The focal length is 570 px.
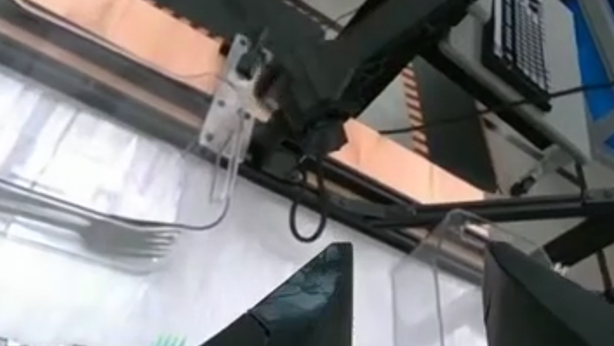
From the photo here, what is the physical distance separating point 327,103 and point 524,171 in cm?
235.9

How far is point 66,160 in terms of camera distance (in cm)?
52.5

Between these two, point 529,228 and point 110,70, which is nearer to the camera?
point 110,70

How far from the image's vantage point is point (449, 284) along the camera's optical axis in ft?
2.290

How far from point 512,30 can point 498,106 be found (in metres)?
0.179

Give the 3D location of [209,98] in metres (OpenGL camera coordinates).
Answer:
(-0.104, 0.082, -0.631)

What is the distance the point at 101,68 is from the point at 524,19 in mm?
832

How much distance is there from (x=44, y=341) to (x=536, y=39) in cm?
97.9

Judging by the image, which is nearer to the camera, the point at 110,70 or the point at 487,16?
the point at 110,70

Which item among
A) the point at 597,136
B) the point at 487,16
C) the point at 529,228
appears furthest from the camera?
the point at 597,136

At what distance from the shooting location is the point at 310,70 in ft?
1.792

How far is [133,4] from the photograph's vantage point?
2.196ft

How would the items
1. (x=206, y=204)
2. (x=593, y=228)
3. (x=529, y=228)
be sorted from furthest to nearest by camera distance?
(x=529, y=228)
(x=593, y=228)
(x=206, y=204)

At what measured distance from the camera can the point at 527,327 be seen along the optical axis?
79mm

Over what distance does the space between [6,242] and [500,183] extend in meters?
2.307

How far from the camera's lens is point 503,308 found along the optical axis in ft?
0.293

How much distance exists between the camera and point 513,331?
0.280ft

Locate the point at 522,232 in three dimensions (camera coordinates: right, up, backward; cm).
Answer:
(27.3, -7.5, -68.8)

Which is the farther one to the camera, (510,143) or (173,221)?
(510,143)

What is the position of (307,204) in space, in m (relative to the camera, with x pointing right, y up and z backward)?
(0.002, -0.035, -0.641)

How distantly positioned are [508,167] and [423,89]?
0.556 metres

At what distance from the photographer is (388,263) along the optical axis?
663 mm

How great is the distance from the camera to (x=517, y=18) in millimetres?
1060
